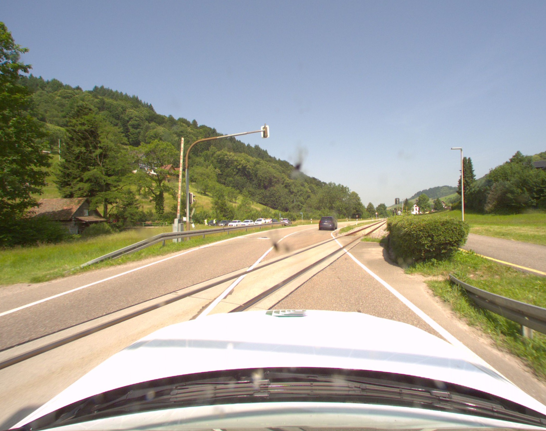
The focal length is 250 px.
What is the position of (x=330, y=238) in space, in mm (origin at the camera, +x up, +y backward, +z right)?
(-1486, -16252, 3774)

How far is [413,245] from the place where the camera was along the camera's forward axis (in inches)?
263

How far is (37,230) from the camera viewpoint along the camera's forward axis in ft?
76.1

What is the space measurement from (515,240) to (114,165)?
185ft

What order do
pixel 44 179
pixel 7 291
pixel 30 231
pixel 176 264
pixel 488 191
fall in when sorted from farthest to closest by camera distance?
pixel 488 191 → pixel 44 179 → pixel 30 231 → pixel 176 264 → pixel 7 291

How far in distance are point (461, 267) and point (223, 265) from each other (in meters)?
6.34

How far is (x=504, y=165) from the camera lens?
60.7 meters

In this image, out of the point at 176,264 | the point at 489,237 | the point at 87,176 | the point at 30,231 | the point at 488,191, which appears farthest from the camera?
the point at 488,191

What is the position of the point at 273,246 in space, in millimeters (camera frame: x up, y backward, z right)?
(-1502, -12346, 49)

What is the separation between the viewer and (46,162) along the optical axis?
22727 millimetres

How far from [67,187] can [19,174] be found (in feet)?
94.0

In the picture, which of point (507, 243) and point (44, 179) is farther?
point (44, 179)

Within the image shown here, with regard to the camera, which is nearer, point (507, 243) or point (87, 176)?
point (507, 243)

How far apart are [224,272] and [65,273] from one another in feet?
13.4

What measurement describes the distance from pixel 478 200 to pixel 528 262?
8289 cm

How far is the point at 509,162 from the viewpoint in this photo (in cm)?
6109

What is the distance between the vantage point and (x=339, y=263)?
300 inches

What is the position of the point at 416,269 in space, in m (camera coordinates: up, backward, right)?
(-1.37, -6.24, 3.69)

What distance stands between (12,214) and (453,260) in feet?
92.9

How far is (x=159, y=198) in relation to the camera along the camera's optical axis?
62796 mm

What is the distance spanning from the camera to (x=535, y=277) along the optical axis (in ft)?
15.0

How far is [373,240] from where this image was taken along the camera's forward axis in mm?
14528
